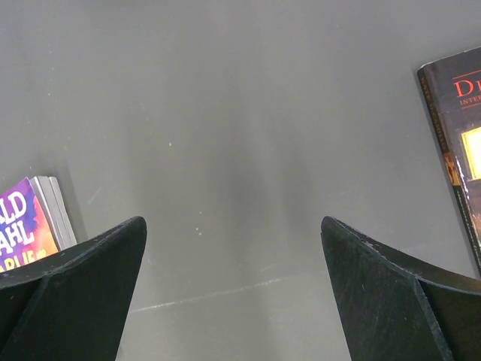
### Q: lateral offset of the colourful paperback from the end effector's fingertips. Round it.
20 cm to the left

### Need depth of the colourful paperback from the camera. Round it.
29 cm

